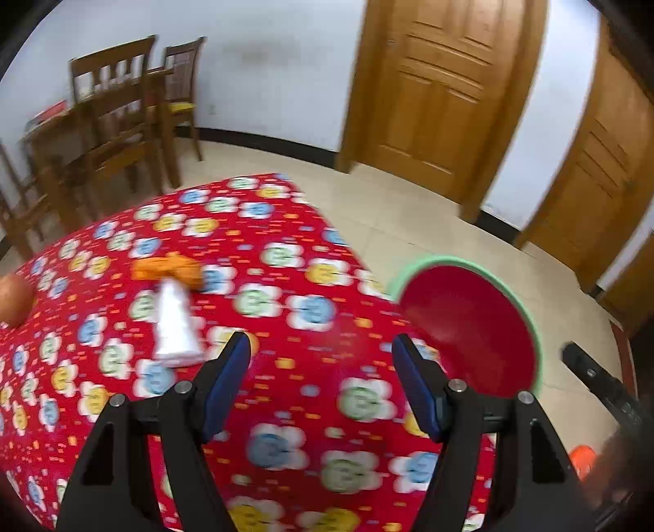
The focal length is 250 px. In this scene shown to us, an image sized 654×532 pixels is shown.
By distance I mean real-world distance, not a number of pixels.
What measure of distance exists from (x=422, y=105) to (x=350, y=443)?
67.47 inches

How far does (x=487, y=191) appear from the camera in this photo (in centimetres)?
123.8

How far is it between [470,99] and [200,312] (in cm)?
170.7

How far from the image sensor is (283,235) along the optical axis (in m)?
0.273

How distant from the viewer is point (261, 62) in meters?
1.201

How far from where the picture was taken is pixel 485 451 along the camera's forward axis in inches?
5.24

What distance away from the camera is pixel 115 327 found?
16.8cm

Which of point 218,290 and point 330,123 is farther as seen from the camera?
point 330,123

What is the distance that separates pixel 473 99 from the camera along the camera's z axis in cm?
106.1

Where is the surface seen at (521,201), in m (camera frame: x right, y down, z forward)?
(1.217, -0.426, 1.155)

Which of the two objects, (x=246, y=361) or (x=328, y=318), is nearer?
(x=246, y=361)

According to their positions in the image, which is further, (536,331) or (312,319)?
(536,331)

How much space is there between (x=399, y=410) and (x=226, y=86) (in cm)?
207.7

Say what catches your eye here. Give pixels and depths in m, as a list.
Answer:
- orange wrapper (168,268): 0.177 m
- white plastic wrapper (174,323): 0.159 m
- red flower-print tablecloth (286,409): 0.155 m

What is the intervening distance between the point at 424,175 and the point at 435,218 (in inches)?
15.22

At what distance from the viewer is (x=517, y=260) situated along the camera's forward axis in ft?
4.111

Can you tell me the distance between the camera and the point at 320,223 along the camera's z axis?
295mm

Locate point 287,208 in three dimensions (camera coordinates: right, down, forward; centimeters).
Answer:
(-4.7, -7.9, 31.0)
